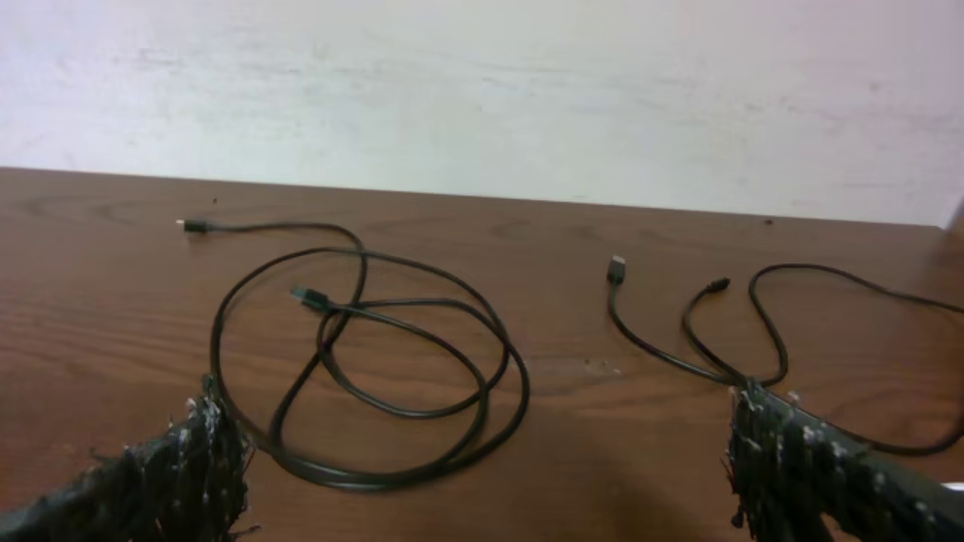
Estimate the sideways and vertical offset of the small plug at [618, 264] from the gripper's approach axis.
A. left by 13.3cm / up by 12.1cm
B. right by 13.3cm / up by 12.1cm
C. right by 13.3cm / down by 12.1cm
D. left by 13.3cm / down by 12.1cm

C

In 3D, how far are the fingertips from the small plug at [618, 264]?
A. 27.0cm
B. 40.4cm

B

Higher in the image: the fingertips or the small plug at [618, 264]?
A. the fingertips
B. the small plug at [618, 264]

B

